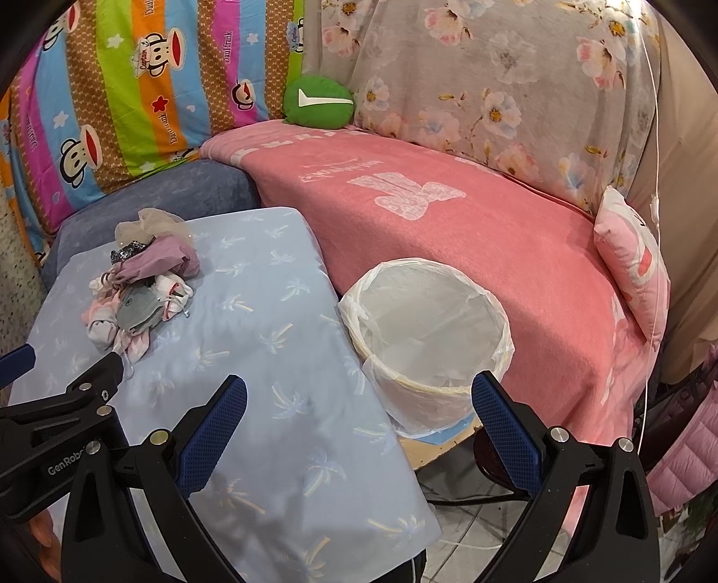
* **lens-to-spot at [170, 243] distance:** 33.5cm
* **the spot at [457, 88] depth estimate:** 75.3cm
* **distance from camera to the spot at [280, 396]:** 28.1cm
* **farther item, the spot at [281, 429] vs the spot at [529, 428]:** the spot at [281, 429]
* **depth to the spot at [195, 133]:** 84.0cm
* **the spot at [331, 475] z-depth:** 22.7cm
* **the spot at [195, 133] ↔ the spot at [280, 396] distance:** 113.7cm
